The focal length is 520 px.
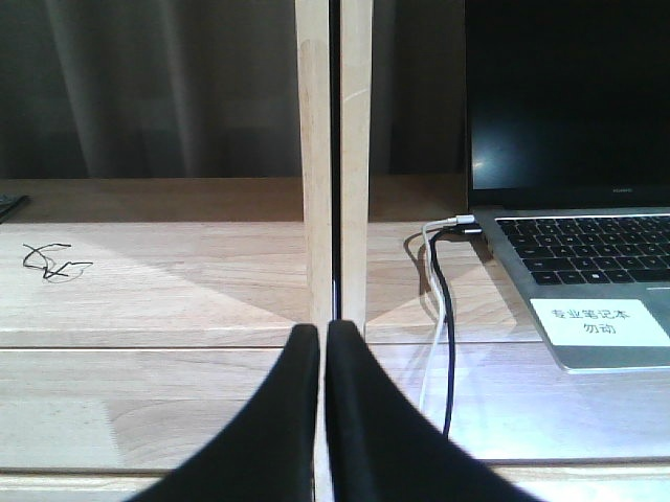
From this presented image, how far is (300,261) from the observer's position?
0.465m

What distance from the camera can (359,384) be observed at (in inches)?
3.47

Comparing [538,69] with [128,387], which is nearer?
[128,387]

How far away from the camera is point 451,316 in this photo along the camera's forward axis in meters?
0.385

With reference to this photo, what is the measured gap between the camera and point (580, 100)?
1.691 ft

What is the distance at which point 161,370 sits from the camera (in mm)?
401

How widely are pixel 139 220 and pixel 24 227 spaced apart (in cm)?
11.4

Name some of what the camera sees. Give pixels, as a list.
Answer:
- small black wire scrap [51,261]

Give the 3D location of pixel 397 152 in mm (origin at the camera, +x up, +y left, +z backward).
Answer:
(107, -103, -712)

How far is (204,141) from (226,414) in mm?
421

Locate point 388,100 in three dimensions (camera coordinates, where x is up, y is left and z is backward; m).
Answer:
(0.170, -0.087, -0.681)

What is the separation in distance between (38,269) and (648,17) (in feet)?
2.033

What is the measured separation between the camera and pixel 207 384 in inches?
16.05

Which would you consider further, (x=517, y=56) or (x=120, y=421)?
(x=517, y=56)

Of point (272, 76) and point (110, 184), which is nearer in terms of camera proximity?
point (110, 184)

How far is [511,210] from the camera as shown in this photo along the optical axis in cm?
51.7

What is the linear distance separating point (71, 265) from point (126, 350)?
12.3cm

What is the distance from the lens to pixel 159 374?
0.403 m
